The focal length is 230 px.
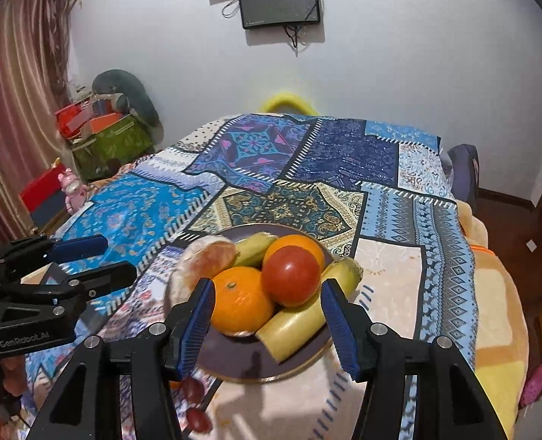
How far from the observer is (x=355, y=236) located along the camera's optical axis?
307 millimetres

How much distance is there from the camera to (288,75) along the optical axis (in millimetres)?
1090

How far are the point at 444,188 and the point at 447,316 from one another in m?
0.260

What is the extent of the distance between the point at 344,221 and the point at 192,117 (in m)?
1.376

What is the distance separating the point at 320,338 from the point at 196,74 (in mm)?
1469

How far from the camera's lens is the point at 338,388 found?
0.537 ft

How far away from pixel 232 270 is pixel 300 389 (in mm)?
129

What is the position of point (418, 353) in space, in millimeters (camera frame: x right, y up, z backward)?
(53, -47, -61)

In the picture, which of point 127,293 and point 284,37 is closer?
point 127,293

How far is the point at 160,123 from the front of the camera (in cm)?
141.9

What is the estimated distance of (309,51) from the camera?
976mm

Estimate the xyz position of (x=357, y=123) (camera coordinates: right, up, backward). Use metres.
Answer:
(0.210, 0.235, -0.509)

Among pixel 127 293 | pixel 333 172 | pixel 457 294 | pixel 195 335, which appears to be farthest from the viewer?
pixel 333 172

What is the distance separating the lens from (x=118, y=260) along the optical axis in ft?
0.969

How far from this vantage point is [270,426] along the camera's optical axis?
5.51 inches

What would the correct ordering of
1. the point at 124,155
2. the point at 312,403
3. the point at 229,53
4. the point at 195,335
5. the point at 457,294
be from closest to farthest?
the point at 195,335
the point at 312,403
the point at 457,294
the point at 229,53
the point at 124,155

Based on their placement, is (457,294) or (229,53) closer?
(457,294)

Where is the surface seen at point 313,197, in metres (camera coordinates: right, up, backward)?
(0.069, 0.037, -0.374)

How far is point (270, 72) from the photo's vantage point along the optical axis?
110.0 centimetres

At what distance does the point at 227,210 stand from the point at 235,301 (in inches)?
7.82

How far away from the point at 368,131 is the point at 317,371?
1.607 feet

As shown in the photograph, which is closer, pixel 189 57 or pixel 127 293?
pixel 127 293

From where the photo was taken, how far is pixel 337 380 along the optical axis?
17.1 cm
